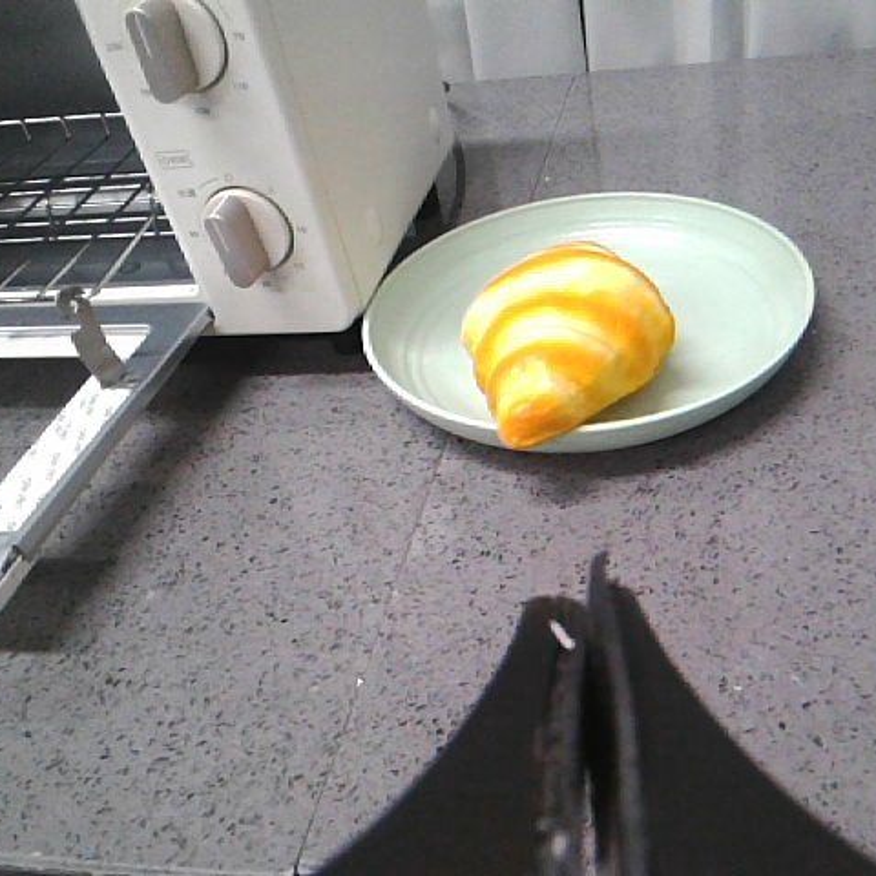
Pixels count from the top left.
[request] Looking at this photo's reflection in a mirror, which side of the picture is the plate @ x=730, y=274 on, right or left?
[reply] Left.
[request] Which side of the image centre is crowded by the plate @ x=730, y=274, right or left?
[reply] Right.
